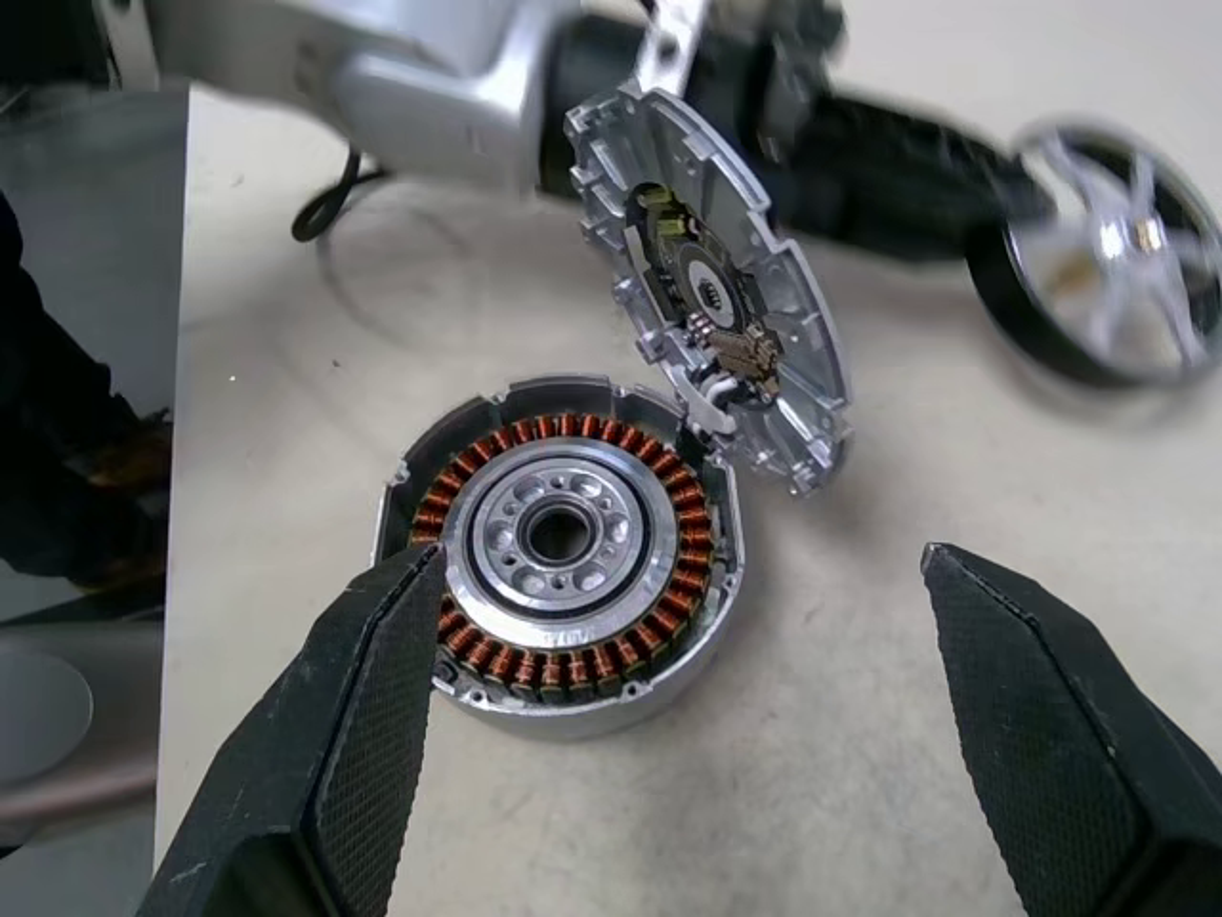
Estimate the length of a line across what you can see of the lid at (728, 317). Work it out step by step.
Real size ≈ 7.9 cm
Endpoints: (621, 91), (810, 489)
Apparent size = √((810 − 621)² + (489 − 91)²) = 441 px
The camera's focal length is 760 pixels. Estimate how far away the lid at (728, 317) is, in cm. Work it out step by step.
Distance from the camera = focal length × real size ÷ apparent size = 760 × 7.9 ÷ 441 = 13.6 cm
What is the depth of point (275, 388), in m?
0.238
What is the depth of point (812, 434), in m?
0.135
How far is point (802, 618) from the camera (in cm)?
18.7
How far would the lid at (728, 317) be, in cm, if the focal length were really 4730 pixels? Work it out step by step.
Distance from the camera = focal length × real size ÷ apparent size = 4730 × 7.9 ÷ 441 = 84.7 cm
